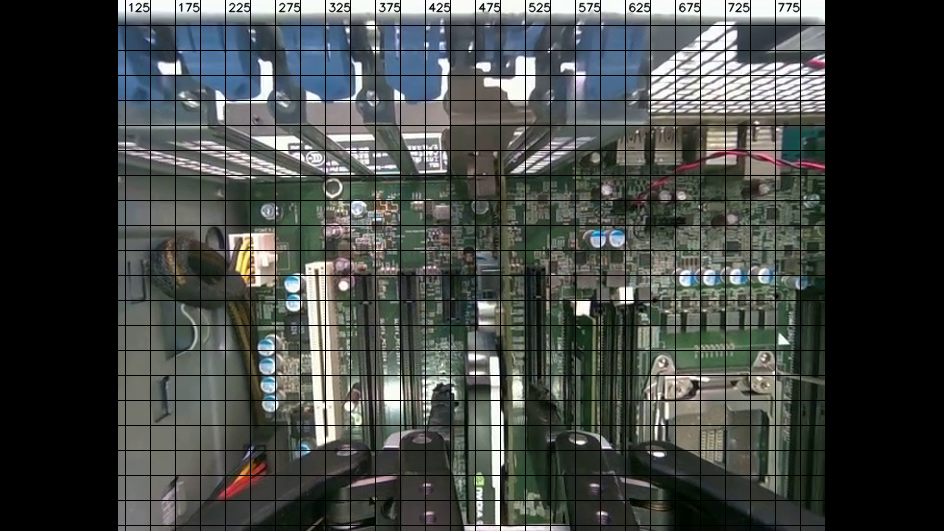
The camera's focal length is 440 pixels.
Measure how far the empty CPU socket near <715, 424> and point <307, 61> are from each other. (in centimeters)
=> Around 24.7 cm
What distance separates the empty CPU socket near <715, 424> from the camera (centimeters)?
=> Around 22.7 cm
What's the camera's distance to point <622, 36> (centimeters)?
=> Around 8.7 cm
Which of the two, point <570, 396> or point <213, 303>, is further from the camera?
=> Point <570, 396>
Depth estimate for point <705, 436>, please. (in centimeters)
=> Around 22.7 cm
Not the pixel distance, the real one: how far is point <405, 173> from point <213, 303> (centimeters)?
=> Around 9.2 cm
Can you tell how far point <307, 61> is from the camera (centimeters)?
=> Around 8.5 cm
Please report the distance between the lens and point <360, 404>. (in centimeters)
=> Around 21.5 cm
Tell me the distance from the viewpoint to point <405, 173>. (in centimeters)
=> Around 19.2 cm
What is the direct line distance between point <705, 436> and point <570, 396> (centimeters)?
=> Around 7.6 cm
